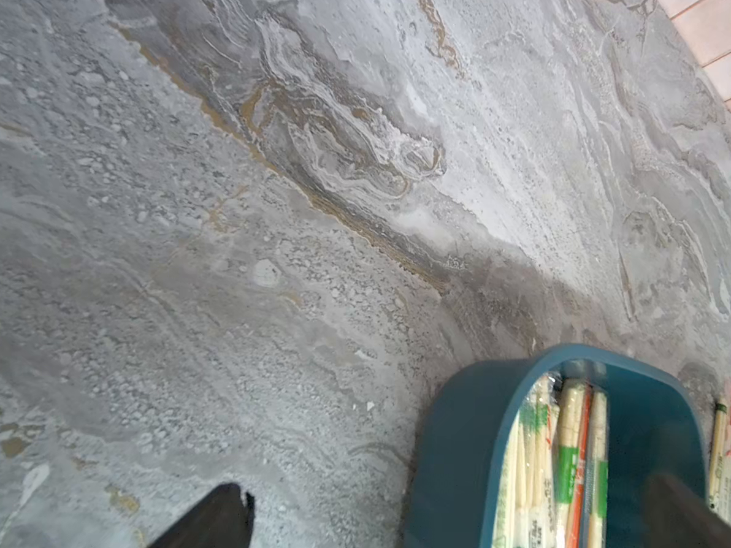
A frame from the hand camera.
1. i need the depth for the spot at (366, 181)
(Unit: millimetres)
195 millimetres
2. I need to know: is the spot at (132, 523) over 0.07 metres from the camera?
Yes
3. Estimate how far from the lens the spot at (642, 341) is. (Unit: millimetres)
282 millimetres
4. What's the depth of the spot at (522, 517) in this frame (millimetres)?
186 millimetres
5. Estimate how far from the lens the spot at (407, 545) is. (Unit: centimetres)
17.4 centimetres
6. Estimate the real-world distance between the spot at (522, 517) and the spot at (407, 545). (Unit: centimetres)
5.6 centimetres
